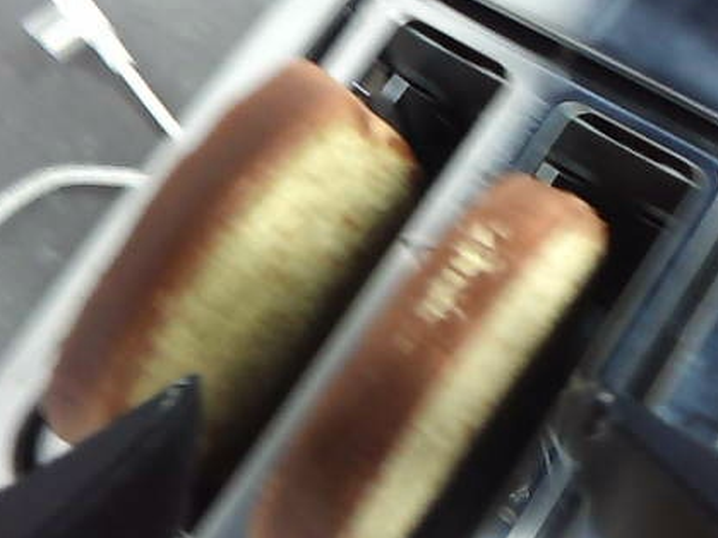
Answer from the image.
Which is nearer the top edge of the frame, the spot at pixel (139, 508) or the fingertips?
The fingertips are nearer the top of the frame than the spot at pixel (139, 508).
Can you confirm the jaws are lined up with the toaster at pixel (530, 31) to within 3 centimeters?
no
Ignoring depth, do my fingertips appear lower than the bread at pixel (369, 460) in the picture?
No.
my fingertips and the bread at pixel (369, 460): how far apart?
Something like 0.014 meters.
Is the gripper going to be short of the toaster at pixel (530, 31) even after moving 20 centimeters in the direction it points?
no
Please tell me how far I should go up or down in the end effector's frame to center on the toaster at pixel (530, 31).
You'd move 0.052 meters up.
